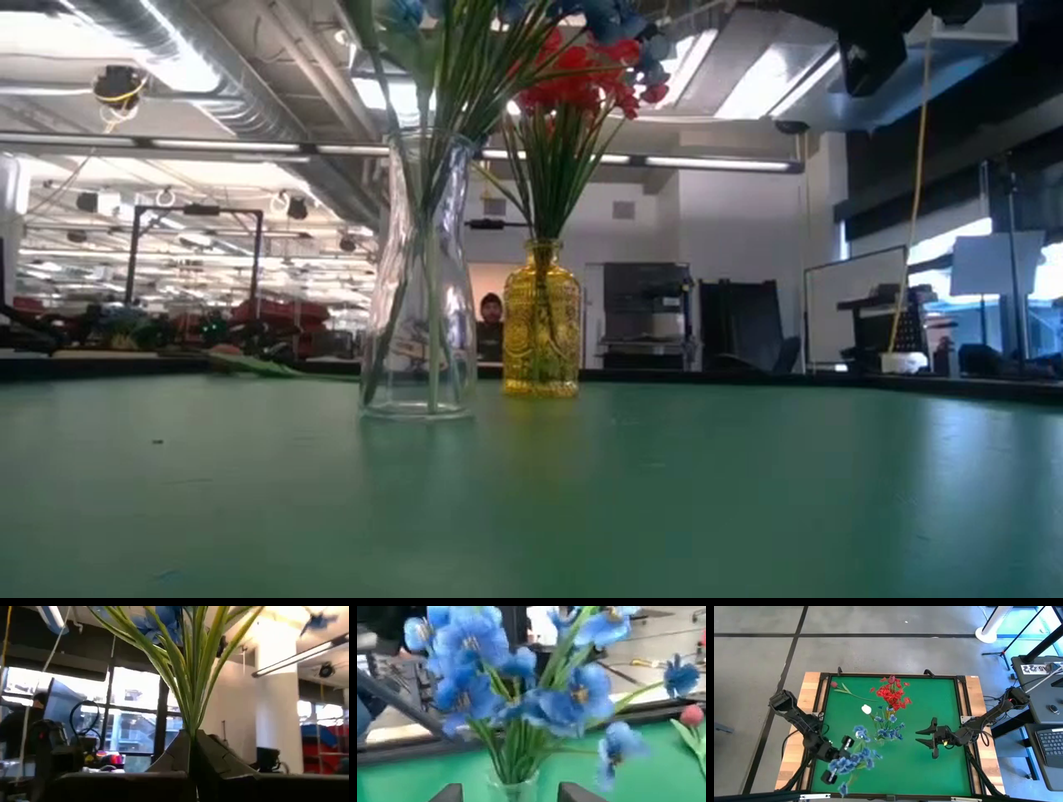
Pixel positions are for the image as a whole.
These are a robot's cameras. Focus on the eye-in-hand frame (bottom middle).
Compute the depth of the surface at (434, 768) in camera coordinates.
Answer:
0.613 m
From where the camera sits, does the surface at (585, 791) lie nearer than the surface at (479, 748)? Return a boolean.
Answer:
true
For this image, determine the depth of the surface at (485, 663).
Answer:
0.200 m
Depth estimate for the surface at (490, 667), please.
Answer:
0.207 m
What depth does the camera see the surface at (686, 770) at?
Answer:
0.560 m
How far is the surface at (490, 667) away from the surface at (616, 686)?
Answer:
3.185 m
